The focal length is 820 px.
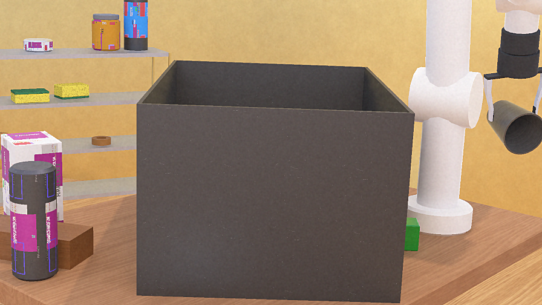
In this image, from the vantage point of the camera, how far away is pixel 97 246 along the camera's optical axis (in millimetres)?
1076

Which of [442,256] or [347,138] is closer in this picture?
[347,138]

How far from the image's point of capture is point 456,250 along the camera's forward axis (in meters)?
1.115

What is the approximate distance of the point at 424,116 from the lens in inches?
45.87

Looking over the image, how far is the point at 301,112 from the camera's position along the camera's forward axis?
2.888ft

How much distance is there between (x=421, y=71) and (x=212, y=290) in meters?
0.462

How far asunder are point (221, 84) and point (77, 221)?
303 mm

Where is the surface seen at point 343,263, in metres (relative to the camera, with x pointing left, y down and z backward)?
(-0.082, 0.125, -0.920)

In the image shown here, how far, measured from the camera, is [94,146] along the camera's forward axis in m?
2.551

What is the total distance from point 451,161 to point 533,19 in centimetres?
47.8

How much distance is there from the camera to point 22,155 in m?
1.056

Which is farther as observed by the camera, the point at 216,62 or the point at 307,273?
the point at 216,62

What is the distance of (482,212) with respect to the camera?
1.292 metres

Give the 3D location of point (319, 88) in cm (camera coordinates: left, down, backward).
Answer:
(-7.6, -10.0, -127.3)

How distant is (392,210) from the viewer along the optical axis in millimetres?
907

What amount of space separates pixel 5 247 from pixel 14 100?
4.871 feet

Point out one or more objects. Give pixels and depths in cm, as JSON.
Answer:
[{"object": "cup", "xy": [519, 130], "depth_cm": 164.6}, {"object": "can", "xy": [33, 220], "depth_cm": 93.3}]

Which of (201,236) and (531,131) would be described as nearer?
(201,236)
